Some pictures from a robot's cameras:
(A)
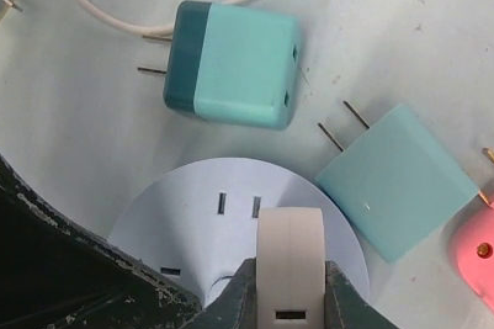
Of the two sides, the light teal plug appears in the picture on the right.
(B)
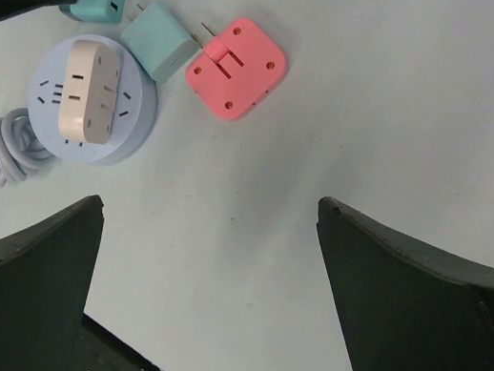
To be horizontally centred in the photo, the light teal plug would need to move right.
